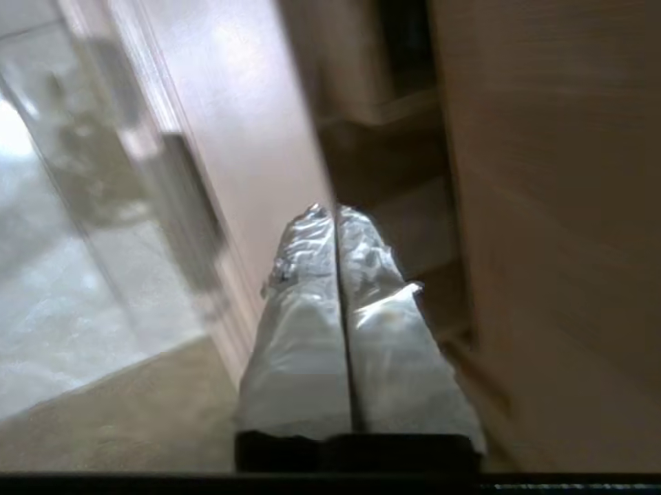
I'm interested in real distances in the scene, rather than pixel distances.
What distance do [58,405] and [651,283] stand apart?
916mm

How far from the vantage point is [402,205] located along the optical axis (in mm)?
613

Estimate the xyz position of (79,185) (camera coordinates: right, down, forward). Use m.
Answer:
(-0.411, -0.102, 0.697)

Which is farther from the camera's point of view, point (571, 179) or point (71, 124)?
point (71, 124)

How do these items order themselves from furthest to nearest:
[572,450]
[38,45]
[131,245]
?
[131,245] → [38,45] → [572,450]

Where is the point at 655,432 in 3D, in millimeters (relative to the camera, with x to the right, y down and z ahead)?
(185, 106, 267)

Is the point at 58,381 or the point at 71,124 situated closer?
the point at 71,124

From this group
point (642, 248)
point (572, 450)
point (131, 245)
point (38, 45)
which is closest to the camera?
point (642, 248)

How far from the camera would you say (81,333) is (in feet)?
2.56

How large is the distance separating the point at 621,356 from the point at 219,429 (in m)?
0.54

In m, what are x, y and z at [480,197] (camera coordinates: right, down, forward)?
(0.116, -0.039, 0.359)

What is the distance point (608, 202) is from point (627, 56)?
7.2cm

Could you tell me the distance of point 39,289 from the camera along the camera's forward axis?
72.7 cm

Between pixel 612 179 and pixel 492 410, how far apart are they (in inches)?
13.06

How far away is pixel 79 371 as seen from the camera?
806 millimetres

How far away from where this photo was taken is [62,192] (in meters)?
0.69

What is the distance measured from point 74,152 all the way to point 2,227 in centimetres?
16.9

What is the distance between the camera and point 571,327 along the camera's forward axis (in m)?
0.30

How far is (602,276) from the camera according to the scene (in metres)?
0.26

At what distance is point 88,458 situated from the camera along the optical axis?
65.7 cm

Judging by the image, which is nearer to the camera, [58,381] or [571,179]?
[571,179]

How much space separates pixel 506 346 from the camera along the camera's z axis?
0.40 meters

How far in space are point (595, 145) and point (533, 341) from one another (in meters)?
0.18
